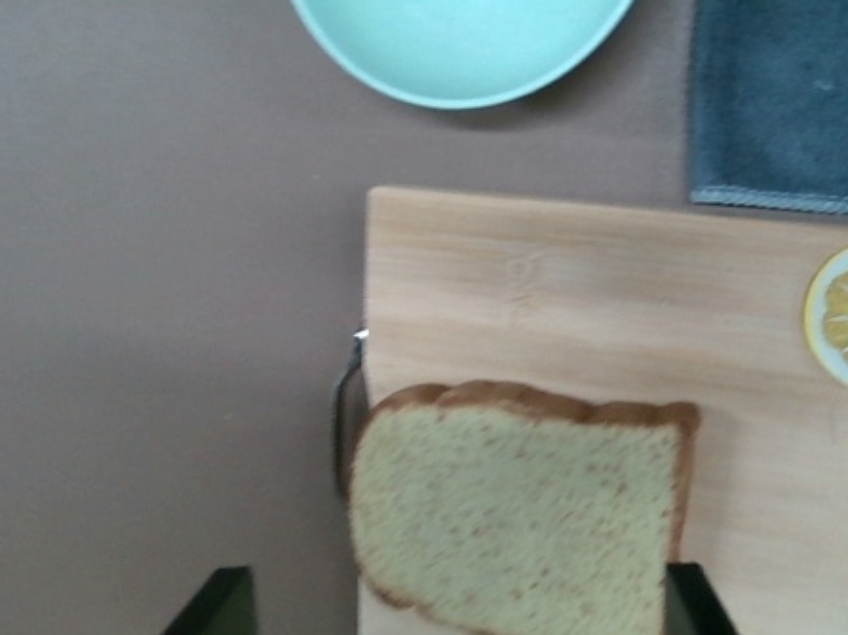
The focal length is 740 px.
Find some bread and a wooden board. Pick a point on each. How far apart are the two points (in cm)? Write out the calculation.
Bread: pixel (516, 508), depth: about 30.2 cm
Wooden board: pixel (829, 489), depth: about 28.1 cm
Offset in the image plane: about 12.1 cm
Depth offset = 30.2 - 28.1 = 2.1 cm
Total distance = sqrt(offset in the image plane^2 + depth offset^2) = sqrt(12.1^2 + 2.1^2) = 12.3 cm
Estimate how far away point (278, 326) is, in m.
0.35
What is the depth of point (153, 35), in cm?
33.2
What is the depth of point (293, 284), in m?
0.34
